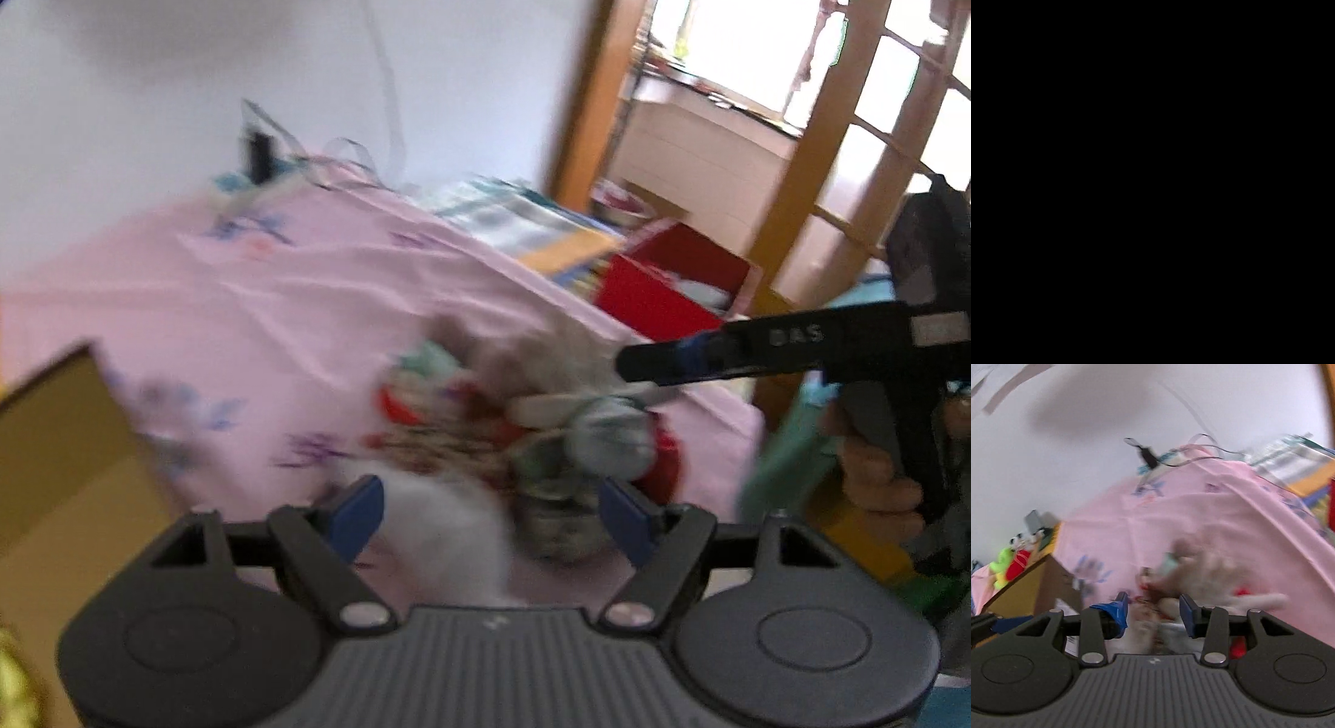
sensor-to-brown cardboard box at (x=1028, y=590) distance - 43.2 cm
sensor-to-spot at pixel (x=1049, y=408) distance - 52.4 cm
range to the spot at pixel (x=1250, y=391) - 58.9 cm
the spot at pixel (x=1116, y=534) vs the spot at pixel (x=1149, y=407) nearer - The spot at pixel (x=1116, y=534)
